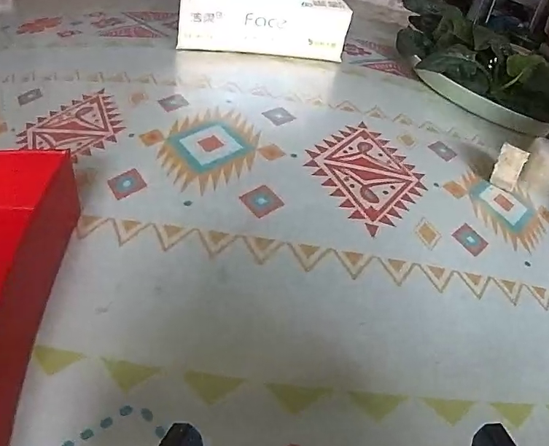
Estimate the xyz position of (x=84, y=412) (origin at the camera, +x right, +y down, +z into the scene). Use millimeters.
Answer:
(-68, 61, 135)

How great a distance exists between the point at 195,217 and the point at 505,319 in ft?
0.508

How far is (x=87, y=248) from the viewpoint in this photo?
0.189m

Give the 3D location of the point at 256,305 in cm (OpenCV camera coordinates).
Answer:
(-0.7, 3.3, 17.7)

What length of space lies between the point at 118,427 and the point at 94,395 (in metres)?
0.015

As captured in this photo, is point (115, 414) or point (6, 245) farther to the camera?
point (6, 245)

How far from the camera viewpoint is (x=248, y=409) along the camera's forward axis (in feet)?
0.472

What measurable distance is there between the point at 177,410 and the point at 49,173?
0.119 meters

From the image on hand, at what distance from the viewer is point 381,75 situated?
1.216ft

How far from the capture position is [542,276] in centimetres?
21.5

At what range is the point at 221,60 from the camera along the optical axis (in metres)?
0.346

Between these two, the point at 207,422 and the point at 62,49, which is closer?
the point at 207,422

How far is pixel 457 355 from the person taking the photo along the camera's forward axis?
170 millimetres

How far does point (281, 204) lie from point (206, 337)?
84mm

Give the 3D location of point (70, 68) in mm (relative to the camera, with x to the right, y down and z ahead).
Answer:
(-165, -130, 321)

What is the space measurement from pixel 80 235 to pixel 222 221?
67 mm

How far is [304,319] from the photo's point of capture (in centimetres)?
17.5

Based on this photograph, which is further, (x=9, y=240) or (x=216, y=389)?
(x=9, y=240)

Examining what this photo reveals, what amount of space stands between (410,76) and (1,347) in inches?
14.76

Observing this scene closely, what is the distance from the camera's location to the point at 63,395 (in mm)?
138

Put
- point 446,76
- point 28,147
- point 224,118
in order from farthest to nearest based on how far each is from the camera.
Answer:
1. point 446,76
2. point 224,118
3. point 28,147

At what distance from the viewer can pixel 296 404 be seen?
0.484 ft

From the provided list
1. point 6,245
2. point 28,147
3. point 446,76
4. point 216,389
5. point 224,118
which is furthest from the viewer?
point 446,76
